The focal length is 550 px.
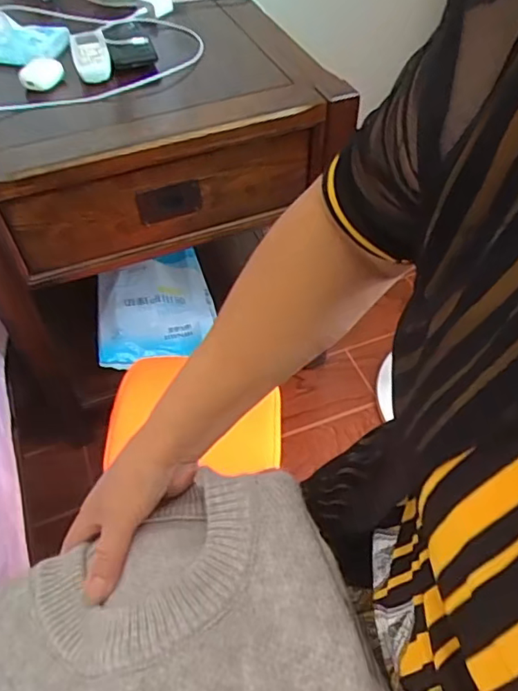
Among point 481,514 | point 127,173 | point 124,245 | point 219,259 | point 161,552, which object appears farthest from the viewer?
point 219,259

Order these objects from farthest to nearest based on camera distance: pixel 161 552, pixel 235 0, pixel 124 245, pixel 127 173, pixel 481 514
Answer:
pixel 235 0 → pixel 124 245 → pixel 127 173 → pixel 161 552 → pixel 481 514

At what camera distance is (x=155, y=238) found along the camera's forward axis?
0.802 m

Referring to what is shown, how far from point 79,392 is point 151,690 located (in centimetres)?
76.5

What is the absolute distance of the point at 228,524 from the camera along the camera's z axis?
0.358 metres

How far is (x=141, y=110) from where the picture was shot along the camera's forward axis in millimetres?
795

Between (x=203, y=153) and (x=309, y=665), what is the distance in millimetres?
609

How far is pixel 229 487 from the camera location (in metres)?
0.375

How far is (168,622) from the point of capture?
0.310 metres

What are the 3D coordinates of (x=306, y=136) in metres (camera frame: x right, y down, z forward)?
(0.066, -0.293, 0.767)

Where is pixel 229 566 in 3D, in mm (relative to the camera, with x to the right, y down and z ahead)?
(-18, 134, 335)

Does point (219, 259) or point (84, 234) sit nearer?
point (84, 234)

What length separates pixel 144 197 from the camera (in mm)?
743

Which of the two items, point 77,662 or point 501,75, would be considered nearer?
point 501,75

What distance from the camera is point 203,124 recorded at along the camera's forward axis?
2.310ft

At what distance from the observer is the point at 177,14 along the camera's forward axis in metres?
0.947

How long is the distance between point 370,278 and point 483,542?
0.222 metres

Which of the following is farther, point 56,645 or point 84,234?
point 84,234

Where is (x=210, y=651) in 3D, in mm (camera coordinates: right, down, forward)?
(-26, 167, 300)

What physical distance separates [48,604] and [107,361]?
70.0 cm

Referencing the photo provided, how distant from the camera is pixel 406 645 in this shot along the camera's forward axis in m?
0.269

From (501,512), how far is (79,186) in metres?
0.648

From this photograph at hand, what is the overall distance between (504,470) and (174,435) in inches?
9.73
